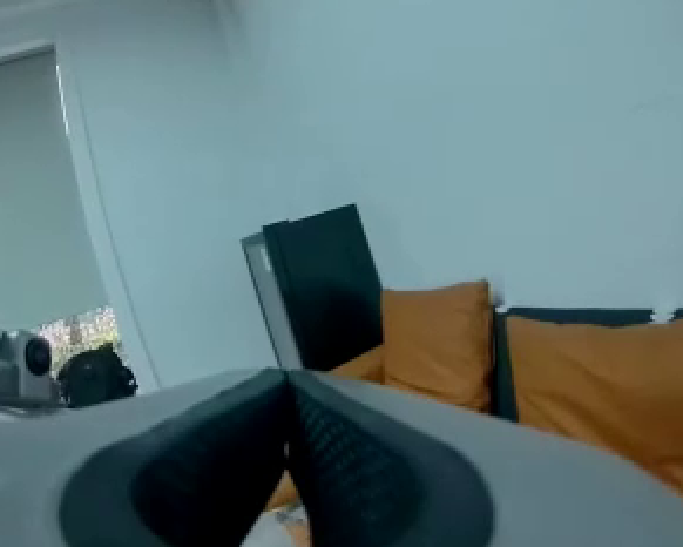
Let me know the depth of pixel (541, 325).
Looking through the camera, pixel (541, 325) is about 70.3 cm away.
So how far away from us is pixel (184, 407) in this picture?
Pixel (184, 407) lies at roughly 8.5 cm from the camera.
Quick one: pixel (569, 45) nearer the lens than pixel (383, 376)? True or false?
True
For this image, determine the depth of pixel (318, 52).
The range from the camera to pixel (318, 52) is 117.1 cm.
